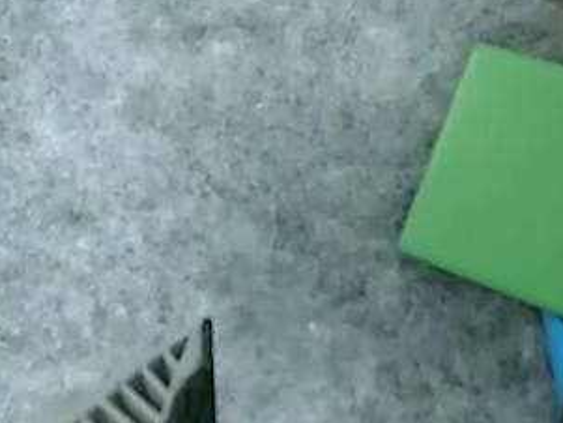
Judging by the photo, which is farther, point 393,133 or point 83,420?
point 393,133

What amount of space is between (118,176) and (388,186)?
0.045m

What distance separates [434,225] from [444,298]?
1.7 cm

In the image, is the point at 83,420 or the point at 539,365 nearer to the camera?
the point at 83,420

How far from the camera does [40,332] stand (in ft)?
0.480

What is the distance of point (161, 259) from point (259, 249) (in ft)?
0.055

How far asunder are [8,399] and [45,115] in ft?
0.162

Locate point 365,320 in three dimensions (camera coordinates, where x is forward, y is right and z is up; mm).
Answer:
(142, 14, -18)

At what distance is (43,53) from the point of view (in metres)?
0.145

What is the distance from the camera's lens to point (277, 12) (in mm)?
140

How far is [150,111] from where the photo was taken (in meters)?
0.143

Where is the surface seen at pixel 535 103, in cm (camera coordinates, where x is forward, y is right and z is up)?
(12.5, 3.7, 1.6)

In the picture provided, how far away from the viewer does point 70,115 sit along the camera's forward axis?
0.475 ft

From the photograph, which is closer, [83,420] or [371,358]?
[83,420]

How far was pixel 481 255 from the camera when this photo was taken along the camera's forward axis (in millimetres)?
128

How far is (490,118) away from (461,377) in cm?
4.4

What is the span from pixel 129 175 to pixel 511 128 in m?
0.063

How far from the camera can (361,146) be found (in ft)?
0.460

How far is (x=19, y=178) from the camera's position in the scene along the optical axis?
14.6 centimetres

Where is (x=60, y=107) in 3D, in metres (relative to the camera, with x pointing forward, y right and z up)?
(0.145, -0.037, 0.018)

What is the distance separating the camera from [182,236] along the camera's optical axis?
143mm
